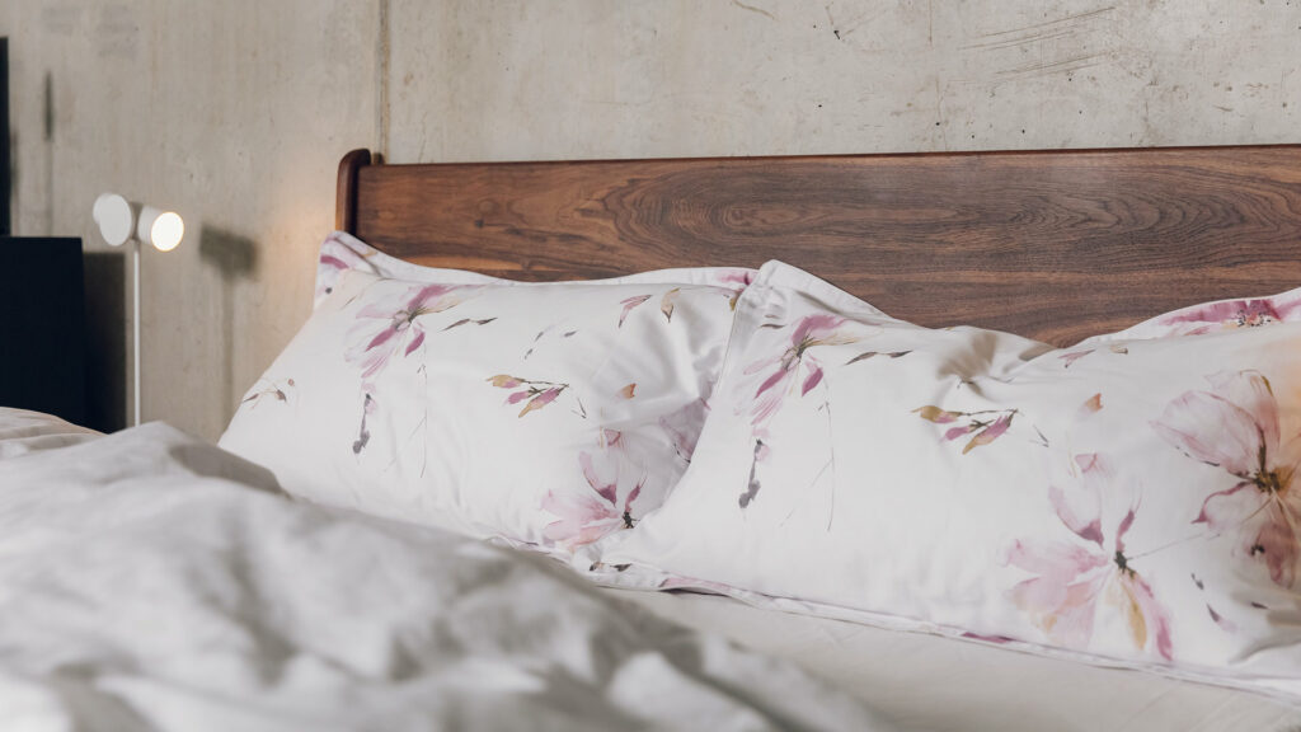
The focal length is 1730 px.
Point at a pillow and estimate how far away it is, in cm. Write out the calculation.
Position in the image: (489, 402)
Edge pixels: (231, 421), (712, 385)
Size in the image = √((712 - 231)² + (421 - 385)²) = 482 px
Physical size ≈ 60.0 cm
Distance from the camera = focal length · physical size / size in the image = 1730 · 60.0 / 482 = 215.4 cm
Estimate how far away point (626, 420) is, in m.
2.097
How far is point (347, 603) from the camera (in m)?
1.489
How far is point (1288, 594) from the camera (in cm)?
171.5
